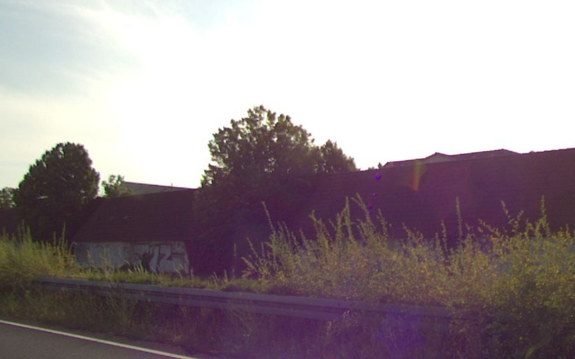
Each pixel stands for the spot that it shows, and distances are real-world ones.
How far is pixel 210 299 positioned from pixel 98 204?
55.3 m

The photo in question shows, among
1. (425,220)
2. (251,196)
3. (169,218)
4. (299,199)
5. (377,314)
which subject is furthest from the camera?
(169,218)

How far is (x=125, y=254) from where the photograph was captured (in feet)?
174

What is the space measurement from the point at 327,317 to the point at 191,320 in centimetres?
318

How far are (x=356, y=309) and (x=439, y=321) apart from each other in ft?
4.23

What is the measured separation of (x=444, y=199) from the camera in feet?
103

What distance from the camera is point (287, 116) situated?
42.9 meters

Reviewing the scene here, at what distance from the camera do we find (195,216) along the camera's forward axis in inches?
1582

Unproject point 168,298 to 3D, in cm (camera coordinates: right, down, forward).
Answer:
(-209, 205, 1125)

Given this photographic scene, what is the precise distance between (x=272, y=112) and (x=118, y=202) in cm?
2446

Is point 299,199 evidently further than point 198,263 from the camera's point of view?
No

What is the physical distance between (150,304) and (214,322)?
221cm

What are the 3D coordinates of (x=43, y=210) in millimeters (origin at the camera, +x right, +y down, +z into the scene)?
(-22001, 2860, 59715)

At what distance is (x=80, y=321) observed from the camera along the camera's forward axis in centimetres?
1159

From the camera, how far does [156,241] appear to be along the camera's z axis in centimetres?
4920

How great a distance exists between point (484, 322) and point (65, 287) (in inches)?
417

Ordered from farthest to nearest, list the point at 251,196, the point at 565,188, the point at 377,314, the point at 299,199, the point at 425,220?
the point at 299,199, the point at 251,196, the point at 425,220, the point at 565,188, the point at 377,314

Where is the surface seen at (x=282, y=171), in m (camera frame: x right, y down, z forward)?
(-0.29, -0.47, 38.67)

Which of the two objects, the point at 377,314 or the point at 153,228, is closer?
the point at 377,314

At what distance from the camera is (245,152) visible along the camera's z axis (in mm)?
39339

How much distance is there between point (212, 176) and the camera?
125 ft

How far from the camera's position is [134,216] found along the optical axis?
182 ft

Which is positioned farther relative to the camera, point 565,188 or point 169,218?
point 169,218
